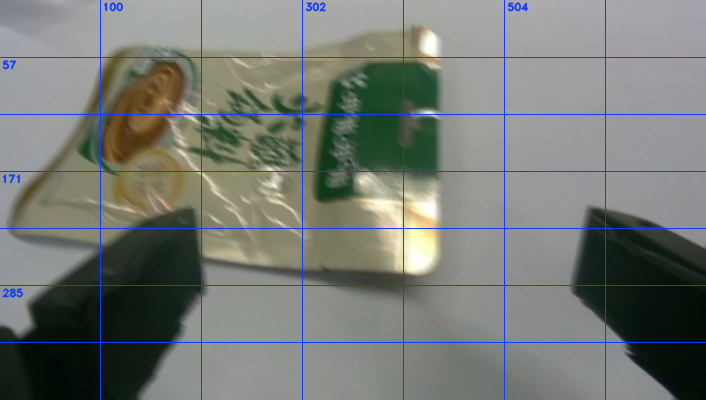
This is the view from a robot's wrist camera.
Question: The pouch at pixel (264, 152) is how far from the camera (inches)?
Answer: 6.8 inches

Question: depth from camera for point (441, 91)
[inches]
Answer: 8.1 inches

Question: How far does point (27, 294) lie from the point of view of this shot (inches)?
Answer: 6.0 inches

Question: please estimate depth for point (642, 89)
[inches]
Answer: 7.9 inches

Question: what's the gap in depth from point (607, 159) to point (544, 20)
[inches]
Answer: 2.1 inches

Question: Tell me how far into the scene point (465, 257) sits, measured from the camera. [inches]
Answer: 6.2 inches

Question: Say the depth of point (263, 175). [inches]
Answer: 6.6 inches

